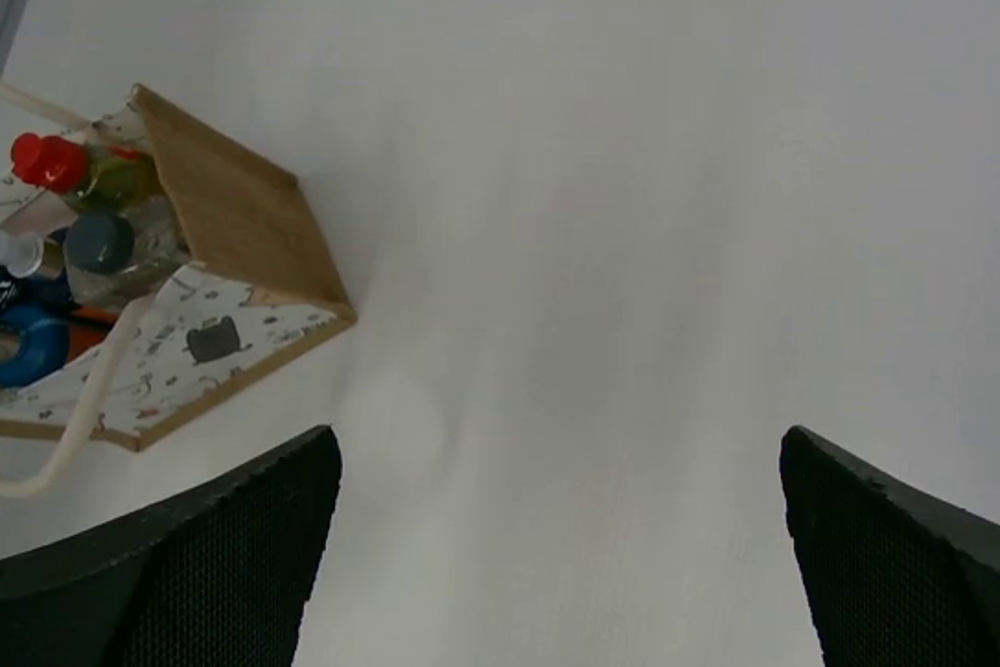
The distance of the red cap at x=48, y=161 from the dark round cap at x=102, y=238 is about 5 centimetres.
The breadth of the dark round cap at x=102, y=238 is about 4 centimetres.
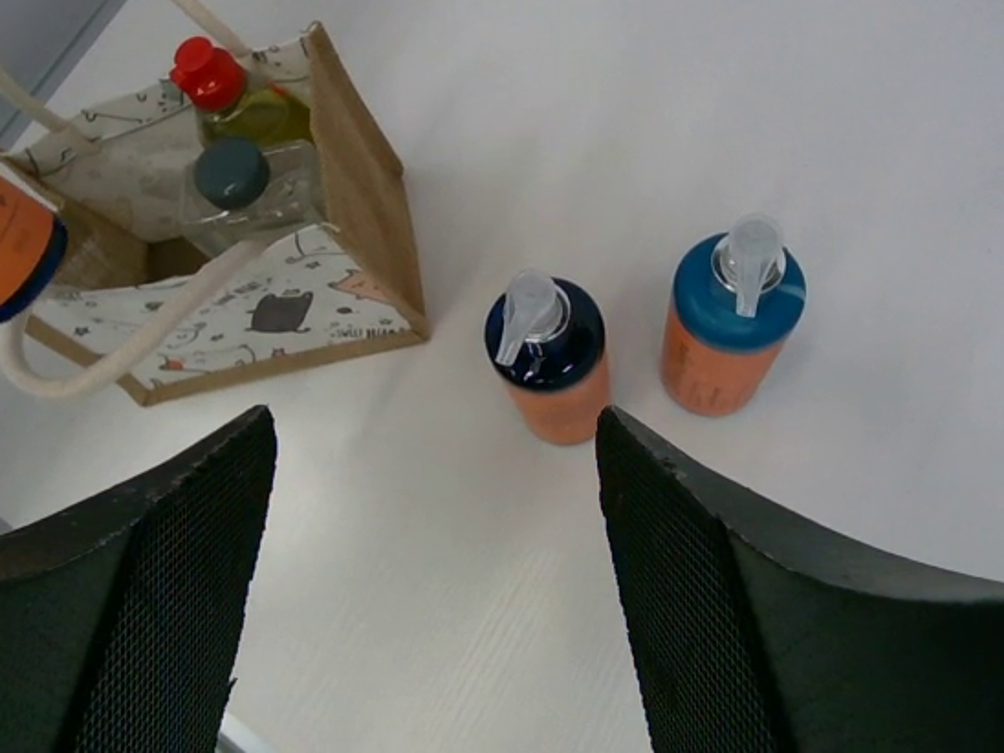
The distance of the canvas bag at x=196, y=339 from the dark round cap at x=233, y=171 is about 15 centimetres.
